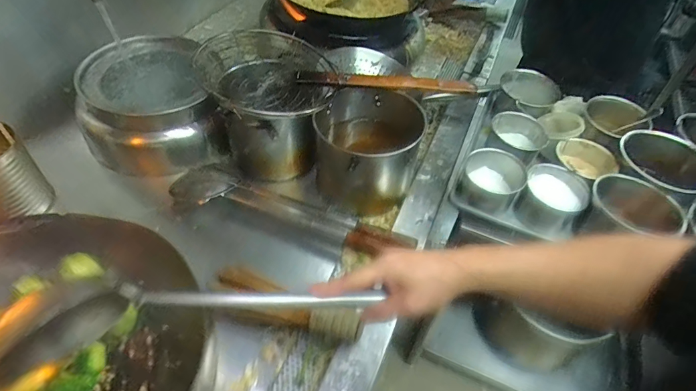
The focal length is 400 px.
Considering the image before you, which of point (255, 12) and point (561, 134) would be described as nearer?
point (561, 134)

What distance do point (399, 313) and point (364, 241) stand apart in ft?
1.253

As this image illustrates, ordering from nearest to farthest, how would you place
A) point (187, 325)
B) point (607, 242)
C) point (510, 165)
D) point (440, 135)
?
point (607, 242) < point (187, 325) < point (510, 165) < point (440, 135)

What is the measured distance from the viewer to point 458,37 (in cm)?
150.4

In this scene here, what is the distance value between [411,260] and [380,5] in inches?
43.11

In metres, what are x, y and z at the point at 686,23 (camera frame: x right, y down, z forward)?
(1.459, -0.742, 1.730)

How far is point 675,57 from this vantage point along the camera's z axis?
1.790 metres

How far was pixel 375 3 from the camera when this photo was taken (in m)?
1.280

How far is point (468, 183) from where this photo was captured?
783 millimetres

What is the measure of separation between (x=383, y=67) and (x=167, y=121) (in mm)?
627

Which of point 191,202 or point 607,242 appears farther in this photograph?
point 191,202

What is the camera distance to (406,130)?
960 mm

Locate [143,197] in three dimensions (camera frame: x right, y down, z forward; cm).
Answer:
(-51.0, 0.6, 100.2)

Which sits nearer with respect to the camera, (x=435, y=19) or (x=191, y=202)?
(x=191, y=202)

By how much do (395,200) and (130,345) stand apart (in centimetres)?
59.8

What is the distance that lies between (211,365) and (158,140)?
54.4cm

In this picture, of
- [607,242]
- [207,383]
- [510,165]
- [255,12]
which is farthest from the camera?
[255,12]

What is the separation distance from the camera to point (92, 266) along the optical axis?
531 millimetres

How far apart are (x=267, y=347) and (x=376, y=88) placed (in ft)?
1.906

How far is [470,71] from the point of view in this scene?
49.24 inches

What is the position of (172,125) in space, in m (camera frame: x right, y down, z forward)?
(-0.404, -0.161, 0.927)

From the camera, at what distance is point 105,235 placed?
0.584 m

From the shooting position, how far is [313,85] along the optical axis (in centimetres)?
88.5
